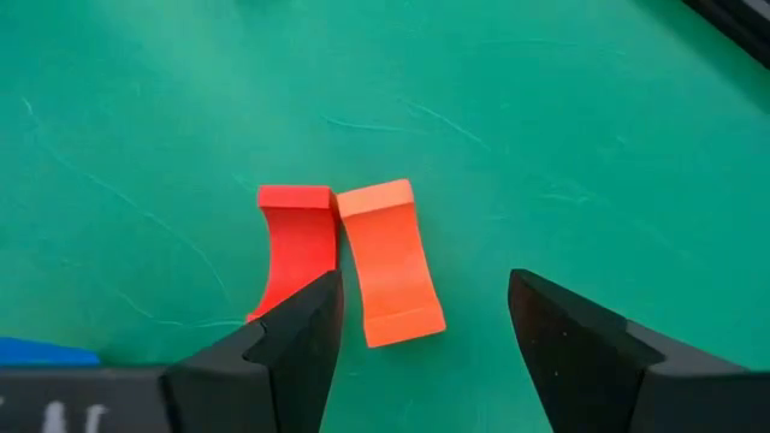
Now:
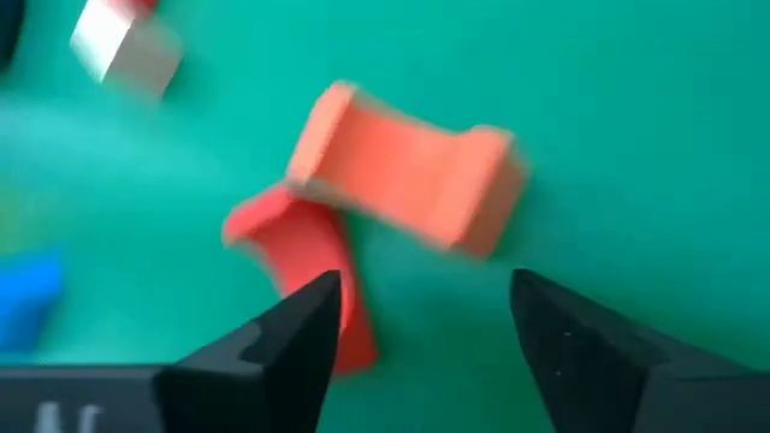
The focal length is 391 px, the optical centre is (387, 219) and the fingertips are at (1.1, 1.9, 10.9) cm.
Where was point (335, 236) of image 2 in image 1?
[335, 241]
